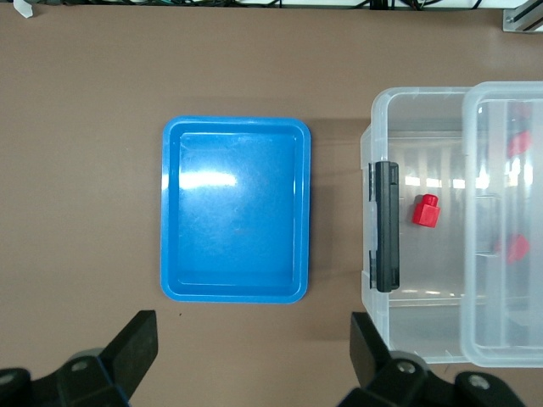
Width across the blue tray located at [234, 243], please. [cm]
26.5 centimeters
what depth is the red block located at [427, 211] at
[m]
0.585 meters
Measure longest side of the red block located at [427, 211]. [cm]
5.9 centimeters
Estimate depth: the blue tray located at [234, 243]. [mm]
622 millimeters
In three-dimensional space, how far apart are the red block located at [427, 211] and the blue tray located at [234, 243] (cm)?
35.5 centimeters
